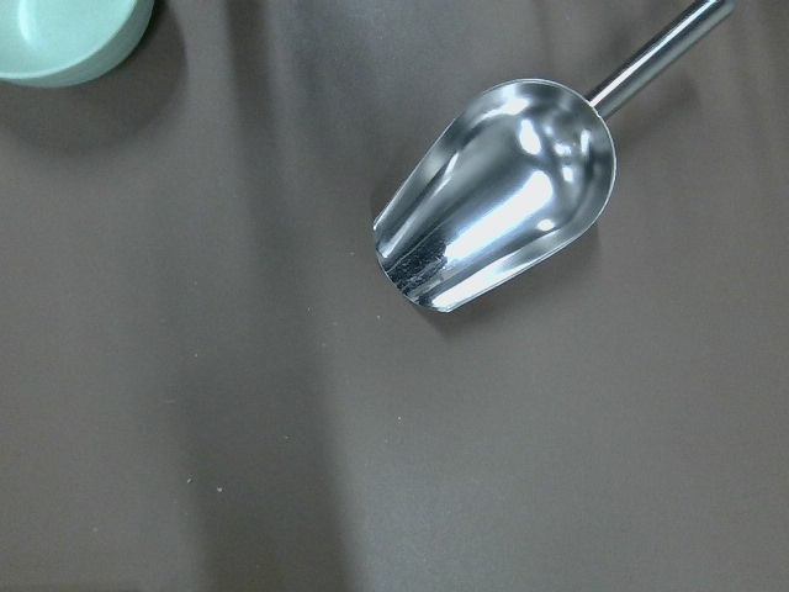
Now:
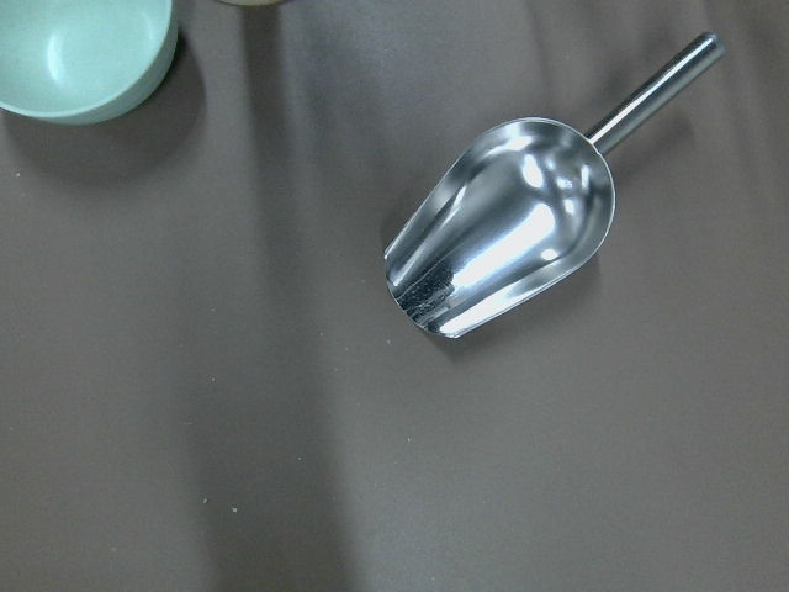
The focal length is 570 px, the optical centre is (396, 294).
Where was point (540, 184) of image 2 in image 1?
[537, 150]
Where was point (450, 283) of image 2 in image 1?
[443, 255]
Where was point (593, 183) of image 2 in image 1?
[593, 149]
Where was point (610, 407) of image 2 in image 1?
[609, 384]
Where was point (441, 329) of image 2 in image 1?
[434, 303]
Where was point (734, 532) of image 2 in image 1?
[734, 512]
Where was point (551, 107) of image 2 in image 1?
[550, 69]
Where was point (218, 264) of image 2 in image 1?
[201, 236]
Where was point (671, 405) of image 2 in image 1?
[671, 382]
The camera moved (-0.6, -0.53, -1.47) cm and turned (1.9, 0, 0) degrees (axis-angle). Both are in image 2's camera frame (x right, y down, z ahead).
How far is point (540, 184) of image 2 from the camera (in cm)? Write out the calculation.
Match in image 1: (537, 150)
Lens distortion: small
With the camera's turn undone = (537, 150) rotated by (-1.9, 0, 0) degrees = (536, 170)
Disparity in y = 170 − 184 = -14 px
Pixels from centre = 170 − 294 = -124 px
Depth = (focal length × move down − pixels from centre × move ahead) / disparity = (570 × (-0.53) − (-124) × (-1.47)) / (-14) = (-302.1 − 182.28) / (-14) = -484.38 / (-14) = 34.6 cm
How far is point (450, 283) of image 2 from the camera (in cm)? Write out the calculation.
Match in image 1: (443, 255)
Lens distortion: small
With the camera's turn undone = (443, 255) rotated by (-1.9, 0, 0) degrees = (443, 274)
Disparity in y = 274 − 283 = -9 px, too small to triangulate
Depth by eye ≈ 34.9 cm
